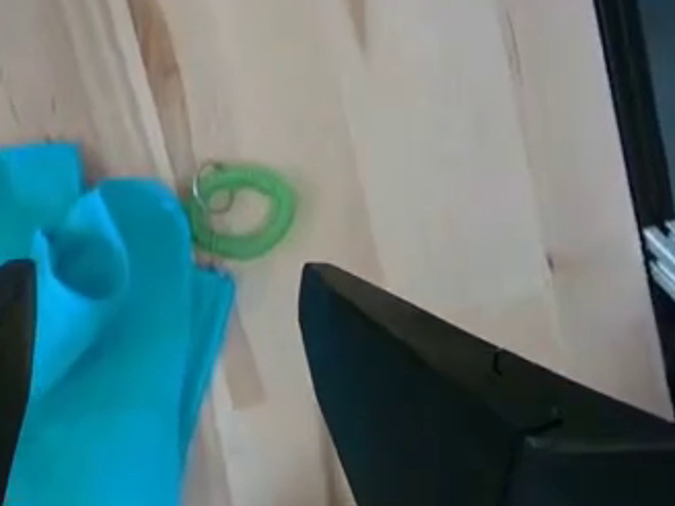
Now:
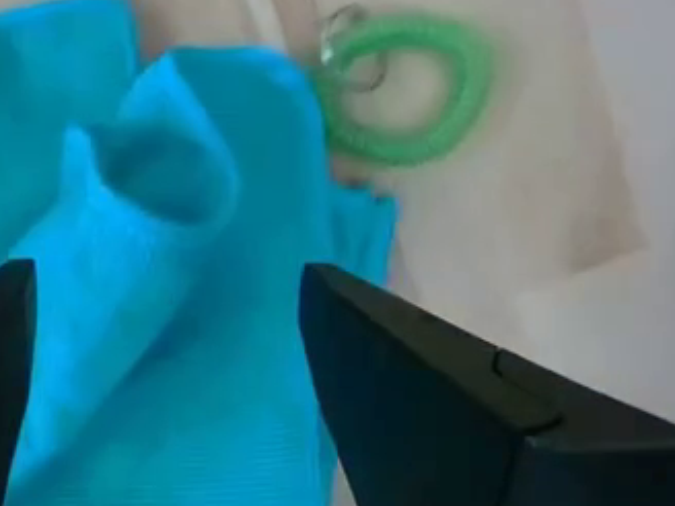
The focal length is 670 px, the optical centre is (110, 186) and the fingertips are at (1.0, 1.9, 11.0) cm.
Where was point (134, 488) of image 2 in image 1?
[60, 452]
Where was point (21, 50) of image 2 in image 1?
[10, 177]
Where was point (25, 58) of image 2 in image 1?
[12, 182]
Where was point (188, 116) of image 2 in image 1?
[107, 225]
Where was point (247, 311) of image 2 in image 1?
[139, 344]
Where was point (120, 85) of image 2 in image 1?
[69, 203]
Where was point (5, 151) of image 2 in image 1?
out of view
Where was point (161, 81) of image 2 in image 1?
[93, 202]
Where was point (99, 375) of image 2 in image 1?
[44, 381]
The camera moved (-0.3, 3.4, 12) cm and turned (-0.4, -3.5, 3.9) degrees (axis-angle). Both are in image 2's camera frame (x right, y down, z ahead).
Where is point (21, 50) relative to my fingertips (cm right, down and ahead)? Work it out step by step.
In image 1: (10, 177)
Lens distortion: small
Corrected for the turn = (10, 177) rotated by (0.4, 3.5, -3.9) degrees = (51, 178)
Parallax in y = 178 - 50 = 128 px
Pixels from centre = 178 - 186 = -8 px
Depth = (focal length * move down - pixels from centre * move ahead) / parallax = (670 * 3.4 - (-8) * 12) / 128 = (2278 - (-96)) / 128 = 2374 / 128 = 18.5 cm
Right of the camera = (x - centre x) * depth / focal length = (21 - 110) * 18.5 / 670 = -2.5 cm
Down from the camera = (y - centre y) * depth / focal length = (50 - 186) * 18.5 / 670 = -3.8 cm
From the fingertips = (right, down, depth) - fingertips = (-2.5, -3.8, 18.5) - (1.0, 1.9, 11.0) = (-3.5, -5.7, 7.5) cm
Would closing now pinch that exact spot? no
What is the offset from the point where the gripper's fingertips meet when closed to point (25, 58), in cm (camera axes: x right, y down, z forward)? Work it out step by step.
In image 1: (12, 182)
Lens distortion: small
Corrected for the turn = (12, 182) rotated by (0.4, 3.5, -3.9) degrees = (53, 183)
Parallax in y = 183 - 58 = 125 px
Pixels from centre = 183 - 186 = -3 px
Depth = (focal length * move down - pixels from centre * move ahead) / parallax = (670 * 3.4 - (-3) * 12) / 125 = (2278 - (-36)) / 125 = 2314 / 125 = 18.5 cm
Right of the camera = (x - centre x) * depth / focal length = (25 - 110) * 18.5 / 670 = -2.3 cm
Down from the camera = (y - centre y) * depth / focal length = (58 - 186) * 18.5 / 670 = -3.5 cm
From the fingertips = (right, down, depth) - fingertips = (-2.3, -3.5, 18.5) - (1.0, 1.9, 11.0) = (-3.3, -5.4, 7.5) cm
Would closing now pinch that exact spot? no
